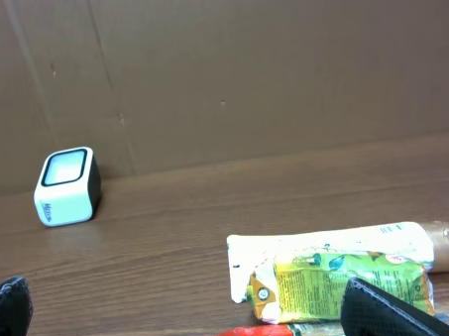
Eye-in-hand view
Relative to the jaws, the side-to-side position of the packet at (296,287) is 9 cm to the right.
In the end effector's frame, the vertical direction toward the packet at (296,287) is down.
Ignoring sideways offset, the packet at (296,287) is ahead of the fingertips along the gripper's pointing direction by 13 cm.
